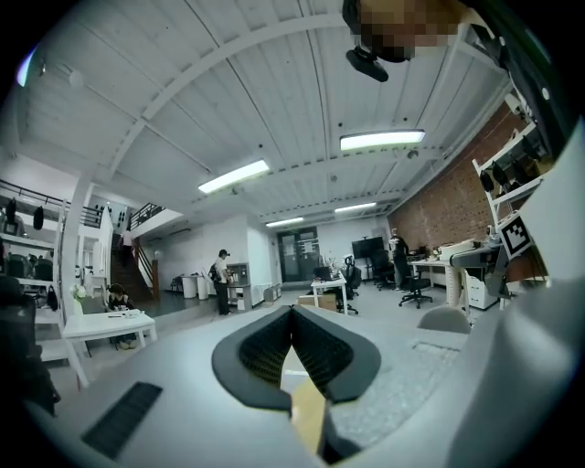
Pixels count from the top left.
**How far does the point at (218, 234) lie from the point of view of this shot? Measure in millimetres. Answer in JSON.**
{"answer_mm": 4055}

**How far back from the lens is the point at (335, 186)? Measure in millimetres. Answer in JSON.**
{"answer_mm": 3318}

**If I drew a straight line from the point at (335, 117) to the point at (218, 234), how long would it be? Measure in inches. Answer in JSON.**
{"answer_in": 163.9}

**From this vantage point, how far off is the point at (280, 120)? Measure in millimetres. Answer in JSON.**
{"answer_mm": 1451}

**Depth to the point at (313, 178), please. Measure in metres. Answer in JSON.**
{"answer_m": 2.884}

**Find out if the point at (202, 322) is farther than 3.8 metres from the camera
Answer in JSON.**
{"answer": false}

